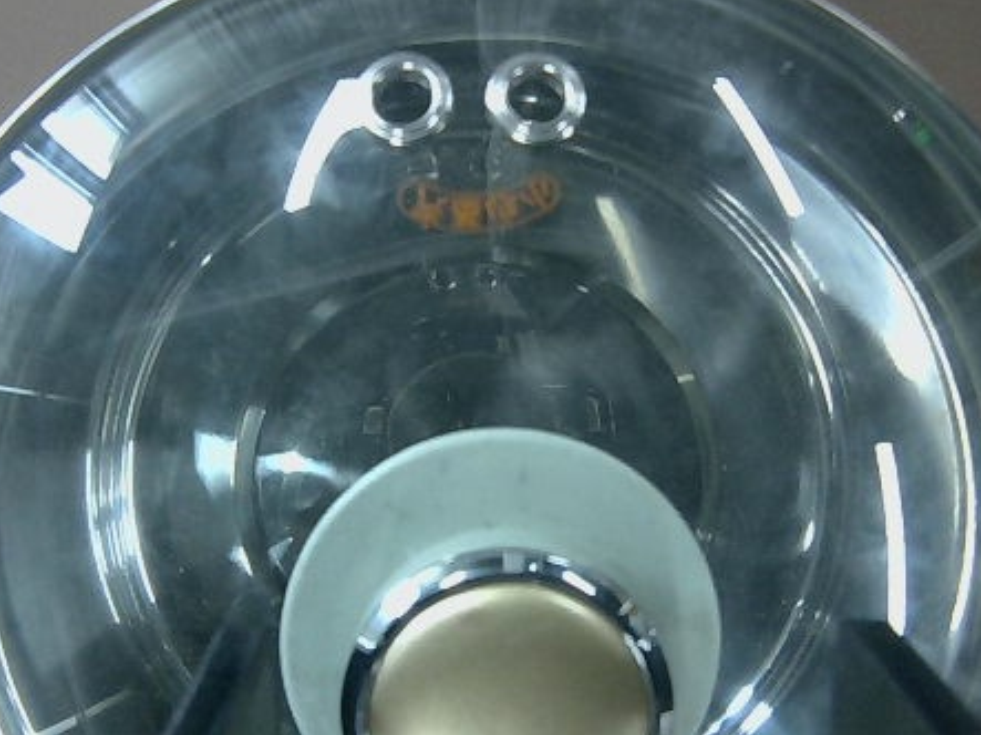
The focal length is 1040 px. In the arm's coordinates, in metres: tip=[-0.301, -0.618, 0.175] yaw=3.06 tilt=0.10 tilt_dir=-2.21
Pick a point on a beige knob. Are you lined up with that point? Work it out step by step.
Beige knob: pixel (508, 722)
Spot straight below the gripper: (552, 666)
Offset right in the picture ≈ -0.008 m
Offset up in the picture ≈ 0.001 m
Picture right, in the arm's axes = (cos(yaw), sin(yaw)) = (cos(3.06), sin(3.06)) = (-0.997, 0.082)
Picture up, in the arm's axes = (-sin(yaw), cos(yaw)) = (-0.082, -0.997)
Move = offset right * picture right + offset up * picture up = -0.008 * (-0.997, 0.082) + 0.001 * (-0.082, -0.997) = (0.008, -0.002) m
Target = tip + move = (-0.301, -0.618) + (0.008, -0.002) = (-0.293, -0.620) m
Length of the move = sqrt(0.008^2 + (-0.002)^2) = 0.008 m
Lined up (within 0.02 m)? 0.008 < 0.02, so yes
